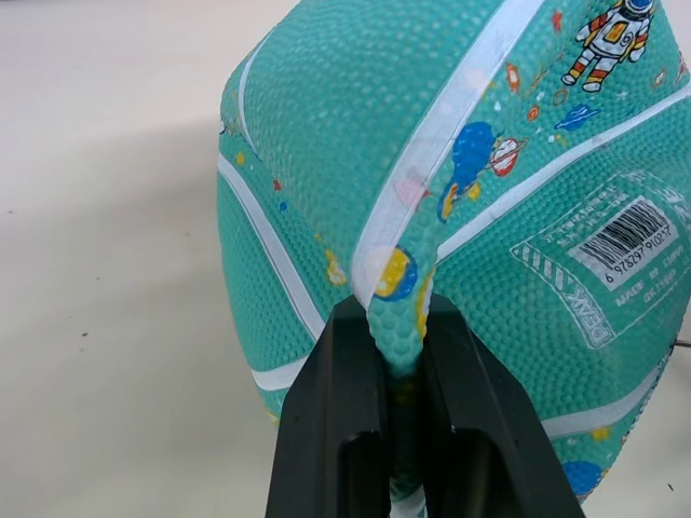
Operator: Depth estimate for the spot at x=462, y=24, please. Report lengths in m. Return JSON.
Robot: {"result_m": 0.078}
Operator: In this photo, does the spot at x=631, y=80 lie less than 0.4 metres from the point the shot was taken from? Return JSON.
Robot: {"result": true}
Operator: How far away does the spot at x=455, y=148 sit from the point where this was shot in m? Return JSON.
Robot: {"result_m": 0.073}
